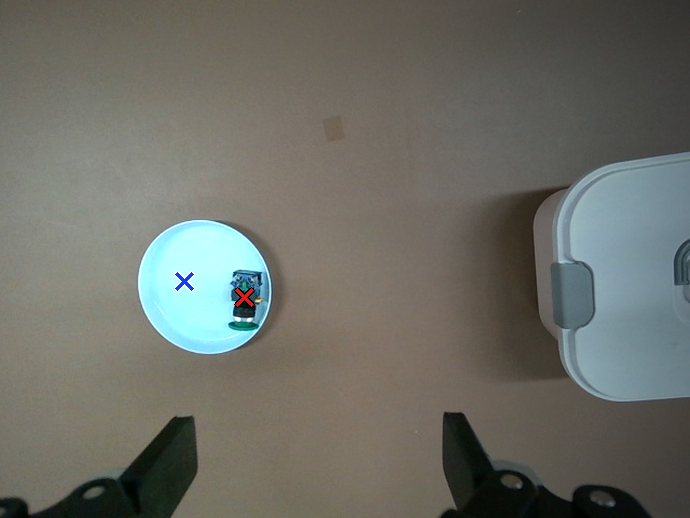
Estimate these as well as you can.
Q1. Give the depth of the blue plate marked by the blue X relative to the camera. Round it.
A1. Looking through the camera, the blue plate marked by the blue X is about 58cm away.

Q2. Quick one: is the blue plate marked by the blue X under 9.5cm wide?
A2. No

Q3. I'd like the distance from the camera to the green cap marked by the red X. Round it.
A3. Measured from the camera, the green cap marked by the red X is 55cm away.

